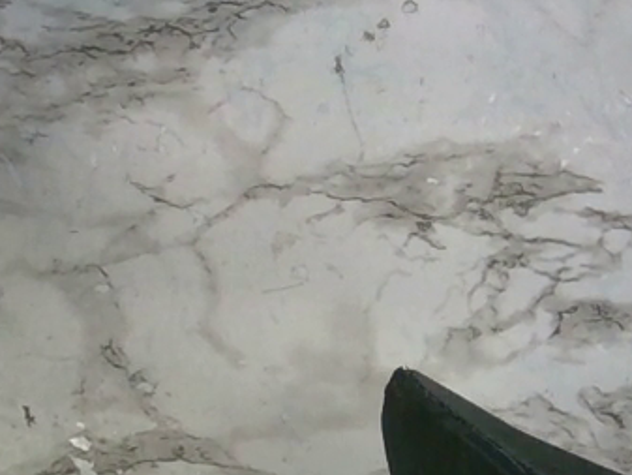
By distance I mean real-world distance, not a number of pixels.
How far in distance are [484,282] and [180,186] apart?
12.7cm

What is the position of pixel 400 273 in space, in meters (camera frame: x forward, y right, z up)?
(0.336, 0.032, -0.015)

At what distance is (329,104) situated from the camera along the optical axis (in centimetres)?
33.7

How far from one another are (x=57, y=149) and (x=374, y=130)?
0.132 metres

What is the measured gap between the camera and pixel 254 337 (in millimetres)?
336

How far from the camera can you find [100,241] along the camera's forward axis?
0.336 meters

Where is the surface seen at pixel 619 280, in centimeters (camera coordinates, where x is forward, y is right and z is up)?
(33.6, 11.4, -1.7)

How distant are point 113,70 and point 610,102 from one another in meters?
0.196

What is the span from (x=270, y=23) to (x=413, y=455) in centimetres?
24.1

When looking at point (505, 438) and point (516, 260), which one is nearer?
point (505, 438)

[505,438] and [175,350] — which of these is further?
[175,350]

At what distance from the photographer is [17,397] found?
0.335 m

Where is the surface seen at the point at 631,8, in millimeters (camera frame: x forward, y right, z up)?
(338, 117, 86)

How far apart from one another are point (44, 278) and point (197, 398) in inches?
3.29

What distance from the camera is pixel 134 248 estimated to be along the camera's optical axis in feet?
1.103

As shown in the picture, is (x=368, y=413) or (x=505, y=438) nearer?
(x=505, y=438)

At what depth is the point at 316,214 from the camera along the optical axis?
336mm

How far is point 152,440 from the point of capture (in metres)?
0.335

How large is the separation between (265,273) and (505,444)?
232 mm

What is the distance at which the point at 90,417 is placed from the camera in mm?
335

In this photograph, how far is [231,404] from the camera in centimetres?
33.5
